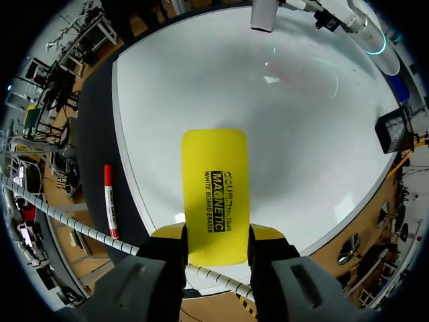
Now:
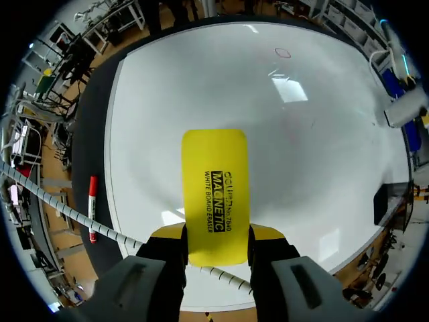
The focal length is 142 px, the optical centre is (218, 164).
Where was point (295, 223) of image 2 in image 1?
[317, 150]
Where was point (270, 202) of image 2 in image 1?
[290, 134]
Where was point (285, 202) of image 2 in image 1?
[302, 132]
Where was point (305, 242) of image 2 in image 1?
[332, 169]
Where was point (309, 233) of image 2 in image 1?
[332, 160]
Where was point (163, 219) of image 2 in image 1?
hidden
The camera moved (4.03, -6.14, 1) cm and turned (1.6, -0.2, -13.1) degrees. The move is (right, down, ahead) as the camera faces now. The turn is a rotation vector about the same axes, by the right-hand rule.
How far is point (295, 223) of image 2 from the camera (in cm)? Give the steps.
Same point in image 1: (317, 150)
Lens distortion: too large to triangulate
Depth ~ 15.8 cm
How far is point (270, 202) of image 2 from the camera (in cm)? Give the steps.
Same point in image 1: (290, 134)
Lens distortion: too large to triangulate
Depth ~ 16.5 cm
